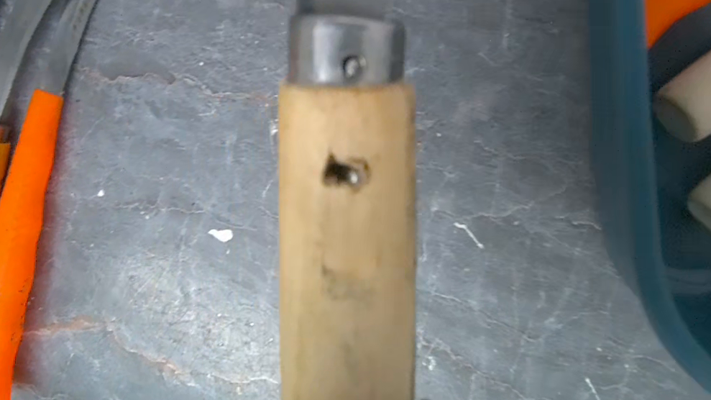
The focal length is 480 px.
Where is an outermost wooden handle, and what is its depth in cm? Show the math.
Position in the image: (346, 132)
Edge pixels: (280, 337), (414, 336)
Apparent size = √((414 - 280)² + (337 - 336)²) = 134 px
Actual size ≈ 1.9 cm
Distance from the camera = focal length × actual size / apparent size = 480 × 1.9 / 134 = 6.8 cm
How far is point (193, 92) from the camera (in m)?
0.233
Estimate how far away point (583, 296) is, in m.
0.213
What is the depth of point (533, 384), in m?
0.215
